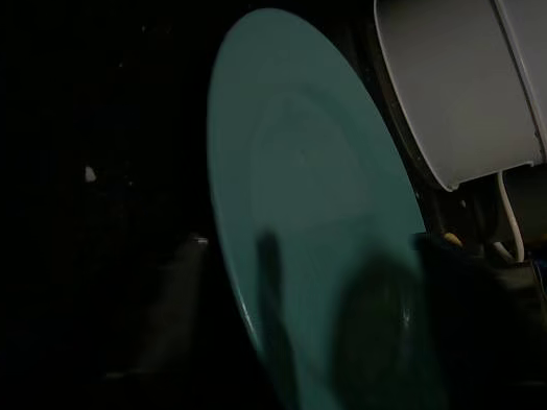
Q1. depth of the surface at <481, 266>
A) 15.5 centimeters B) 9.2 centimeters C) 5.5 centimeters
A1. B)

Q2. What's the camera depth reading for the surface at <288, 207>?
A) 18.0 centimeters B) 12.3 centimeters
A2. A)

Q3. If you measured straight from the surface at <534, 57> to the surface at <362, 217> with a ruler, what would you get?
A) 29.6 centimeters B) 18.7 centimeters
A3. B)

